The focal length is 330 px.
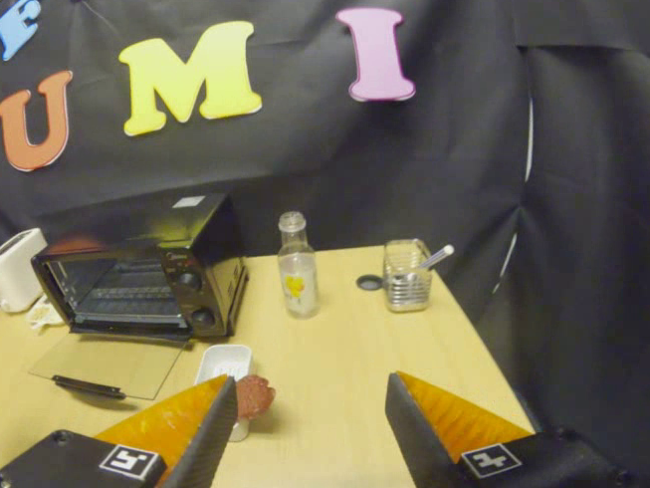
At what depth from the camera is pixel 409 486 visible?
0.238m

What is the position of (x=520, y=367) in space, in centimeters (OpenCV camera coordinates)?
(65.5, 45.1, 83.8)

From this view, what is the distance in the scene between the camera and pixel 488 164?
30.51 inches

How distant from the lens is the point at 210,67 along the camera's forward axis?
2.060 feet

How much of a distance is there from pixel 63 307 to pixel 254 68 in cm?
71.3

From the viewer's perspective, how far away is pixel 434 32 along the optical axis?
61.2 cm

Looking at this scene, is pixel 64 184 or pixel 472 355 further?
pixel 64 184

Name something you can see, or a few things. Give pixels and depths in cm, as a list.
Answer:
- oven (145,281): 56.0 cm
- dish (222,364): 42.3 cm

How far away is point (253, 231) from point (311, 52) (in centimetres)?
53.9

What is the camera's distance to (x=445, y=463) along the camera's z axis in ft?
0.229

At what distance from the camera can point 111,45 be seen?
1.781 ft

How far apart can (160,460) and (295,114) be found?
76.1 centimetres

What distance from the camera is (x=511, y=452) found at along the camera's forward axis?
6.4 centimetres

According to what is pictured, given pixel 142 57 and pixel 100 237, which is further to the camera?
pixel 142 57

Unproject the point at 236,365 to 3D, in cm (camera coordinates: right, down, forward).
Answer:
(-12.5, 19.6, 41.4)

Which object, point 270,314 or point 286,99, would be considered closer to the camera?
point 270,314

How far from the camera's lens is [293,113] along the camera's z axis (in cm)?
69.6

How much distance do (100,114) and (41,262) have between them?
1.645 ft
